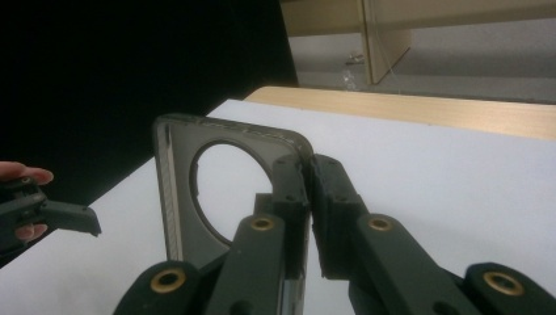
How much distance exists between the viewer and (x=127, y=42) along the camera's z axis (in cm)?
95.4

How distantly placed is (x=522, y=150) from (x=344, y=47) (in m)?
2.293

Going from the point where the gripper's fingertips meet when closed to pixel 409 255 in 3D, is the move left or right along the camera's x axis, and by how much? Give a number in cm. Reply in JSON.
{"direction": "right", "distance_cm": 1.8}

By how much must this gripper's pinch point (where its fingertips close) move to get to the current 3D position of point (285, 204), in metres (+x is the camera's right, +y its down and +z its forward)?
(-0.007, 0.006, -0.036)

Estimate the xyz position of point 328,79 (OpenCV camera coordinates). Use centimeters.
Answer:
(35.6, -55.1, 200.4)

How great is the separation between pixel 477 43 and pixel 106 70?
2.115 metres

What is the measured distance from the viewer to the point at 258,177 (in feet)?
1.222

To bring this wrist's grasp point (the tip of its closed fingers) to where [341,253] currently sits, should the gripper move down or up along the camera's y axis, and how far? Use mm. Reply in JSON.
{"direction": "down", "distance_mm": 19}

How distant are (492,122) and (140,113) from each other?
3.290 feet

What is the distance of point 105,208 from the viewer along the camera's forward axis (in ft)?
1.384

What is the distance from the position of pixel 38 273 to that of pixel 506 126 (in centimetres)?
60.0

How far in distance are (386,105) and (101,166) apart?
33.68 inches

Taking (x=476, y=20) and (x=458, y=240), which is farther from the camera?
(x=476, y=20)

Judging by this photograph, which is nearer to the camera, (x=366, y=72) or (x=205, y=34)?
(x=205, y=34)

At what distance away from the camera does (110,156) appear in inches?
35.98

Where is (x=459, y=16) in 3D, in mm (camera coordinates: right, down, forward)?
(866, -673, 1347)

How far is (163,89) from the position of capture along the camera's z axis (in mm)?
1086

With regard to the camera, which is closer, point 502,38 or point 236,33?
point 236,33

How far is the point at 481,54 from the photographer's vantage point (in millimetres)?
1722

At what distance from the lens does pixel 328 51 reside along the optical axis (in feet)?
7.850

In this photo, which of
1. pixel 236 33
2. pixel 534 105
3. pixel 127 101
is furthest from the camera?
pixel 236 33

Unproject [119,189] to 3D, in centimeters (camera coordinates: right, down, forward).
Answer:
(-24.9, 5.0, 44.8)

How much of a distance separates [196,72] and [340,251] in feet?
4.205

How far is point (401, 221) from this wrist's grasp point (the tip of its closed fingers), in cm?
19.2

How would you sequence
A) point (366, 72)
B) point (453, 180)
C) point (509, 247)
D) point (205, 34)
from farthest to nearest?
point (366, 72) > point (205, 34) > point (453, 180) > point (509, 247)

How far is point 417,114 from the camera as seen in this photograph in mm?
403

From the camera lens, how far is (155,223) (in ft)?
1.188
